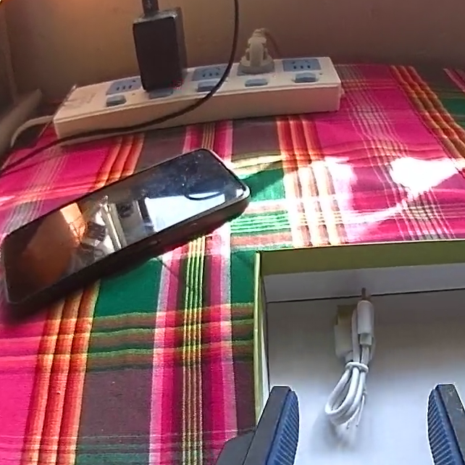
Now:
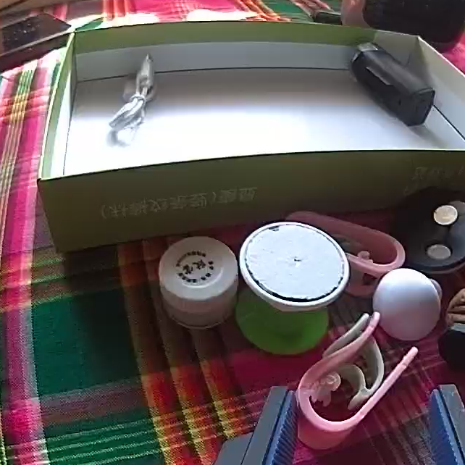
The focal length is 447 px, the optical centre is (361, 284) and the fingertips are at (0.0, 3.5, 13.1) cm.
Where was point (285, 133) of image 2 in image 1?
out of view
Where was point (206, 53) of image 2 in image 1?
[430, 276]
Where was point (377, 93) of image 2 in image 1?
out of view
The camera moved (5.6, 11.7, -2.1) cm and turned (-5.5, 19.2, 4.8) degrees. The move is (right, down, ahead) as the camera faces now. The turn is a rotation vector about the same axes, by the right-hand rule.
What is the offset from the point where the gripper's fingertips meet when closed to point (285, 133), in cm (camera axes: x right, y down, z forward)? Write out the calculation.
Same point in image 1: out of view, so can't triangulate
Estimated depth ≈ 22.5 cm
Right of the camera ≈ -4.0 cm
Down from the camera ≈ -8.0 cm
Offset = (right, down, depth) − fingertips = (-4.0, -8.0, 22.5) − (0.0, 3.5, 13.1) = (-4.0, -11.5, 9.4) cm
Between the fingers? no
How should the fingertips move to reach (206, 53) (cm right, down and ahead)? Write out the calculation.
Same point in image 1: (430, 276)
Lens distortion: too large to triangulate
Estimated depth ≈ 23.7 cm
Right of the camera ≈ -9.5 cm
Down from the camera ≈ -14.3 cm
Offset = (right, down, depth) − fingertips = (-9.5, -14.3, 23.7) − (0.0, 3.5, 13.1) = (-9.5, -17.8, 10.6) cm
Between the fingers? no
